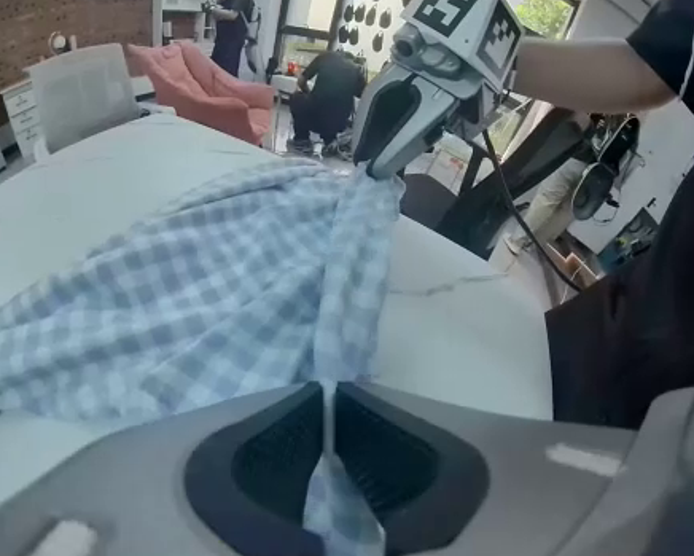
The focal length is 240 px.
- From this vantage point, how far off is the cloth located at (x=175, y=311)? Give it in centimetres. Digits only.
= 14
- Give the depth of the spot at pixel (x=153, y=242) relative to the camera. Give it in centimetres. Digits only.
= 14
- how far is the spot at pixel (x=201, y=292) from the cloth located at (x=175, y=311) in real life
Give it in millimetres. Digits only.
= 21
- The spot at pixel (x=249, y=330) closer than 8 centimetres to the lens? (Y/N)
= N
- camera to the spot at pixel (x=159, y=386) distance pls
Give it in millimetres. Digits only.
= 112
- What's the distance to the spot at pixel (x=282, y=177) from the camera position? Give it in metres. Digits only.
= 0.24
